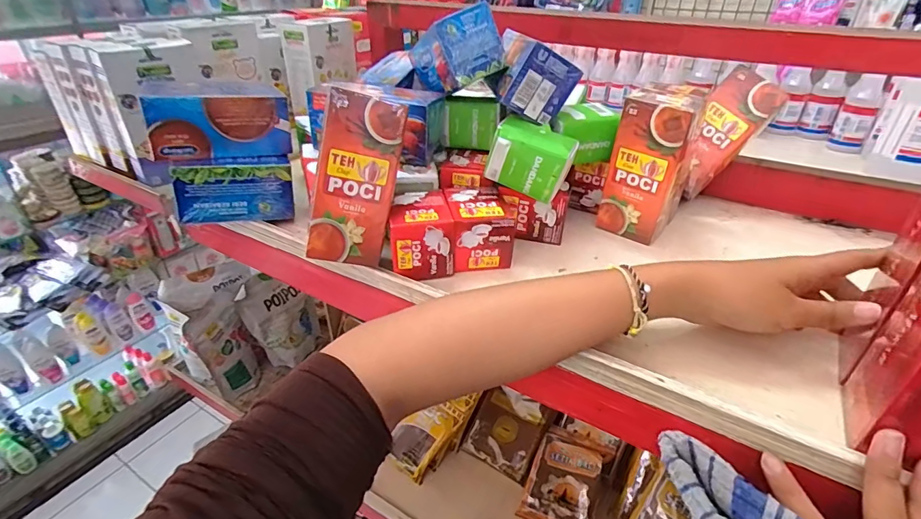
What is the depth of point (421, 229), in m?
0.396
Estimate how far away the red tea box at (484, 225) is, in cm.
44.0
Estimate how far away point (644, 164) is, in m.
0.438
